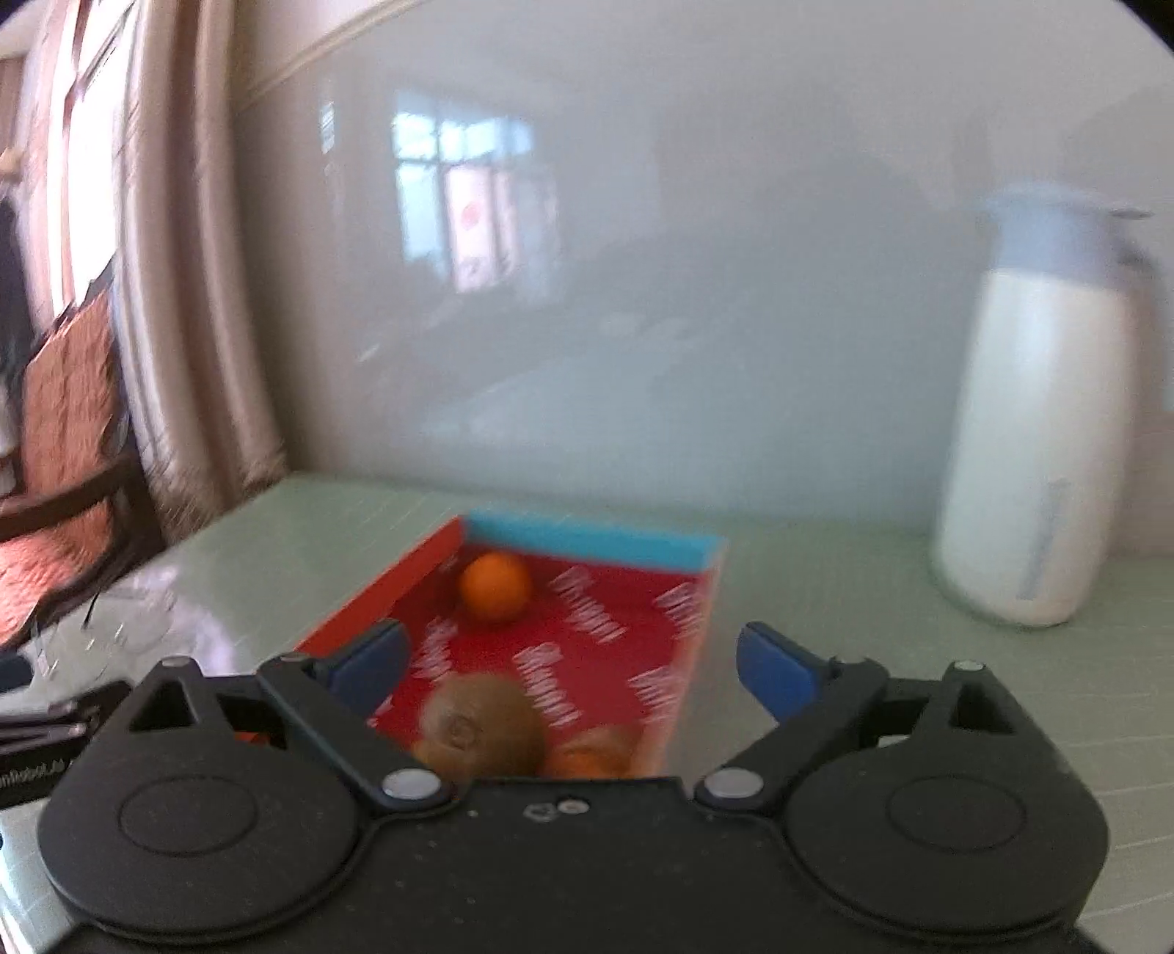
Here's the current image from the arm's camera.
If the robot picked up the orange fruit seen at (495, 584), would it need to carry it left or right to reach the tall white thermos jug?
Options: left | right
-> right
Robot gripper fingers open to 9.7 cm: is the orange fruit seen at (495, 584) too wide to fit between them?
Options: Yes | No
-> No
